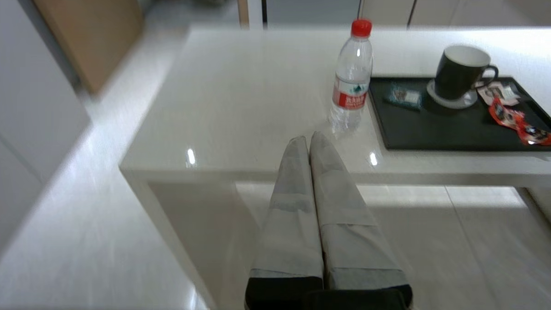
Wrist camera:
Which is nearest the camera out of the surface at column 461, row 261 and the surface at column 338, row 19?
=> the surface at column 461, row 261
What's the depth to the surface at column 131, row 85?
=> 2.23m
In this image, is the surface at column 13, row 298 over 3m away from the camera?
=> no
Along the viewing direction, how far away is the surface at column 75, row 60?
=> 1.99m
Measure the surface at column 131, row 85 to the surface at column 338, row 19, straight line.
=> 1.55m
